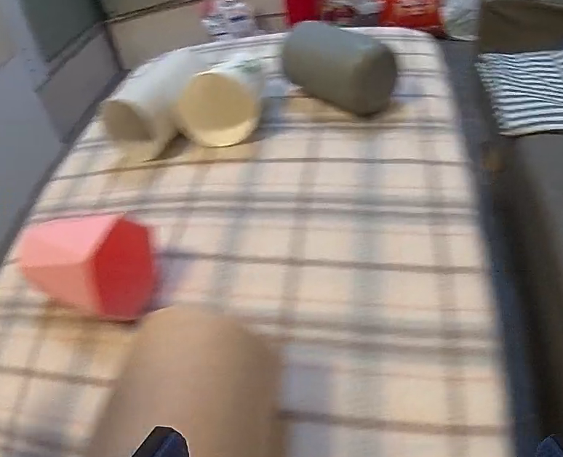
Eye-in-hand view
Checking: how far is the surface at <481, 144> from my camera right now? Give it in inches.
45.6

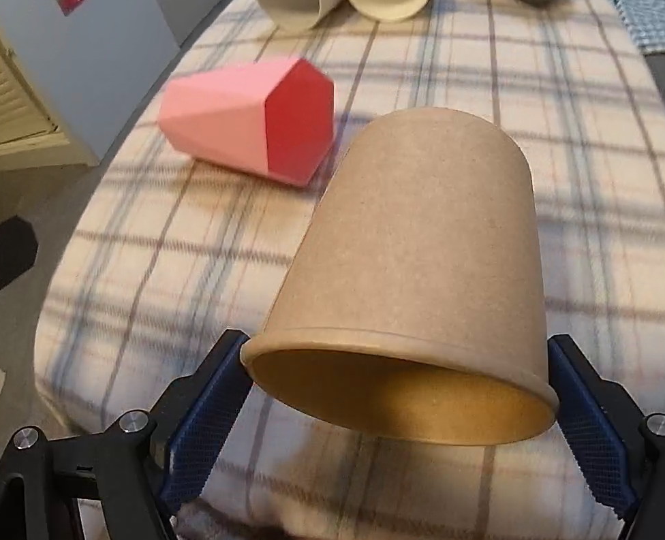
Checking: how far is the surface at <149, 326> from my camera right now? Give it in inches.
8.2

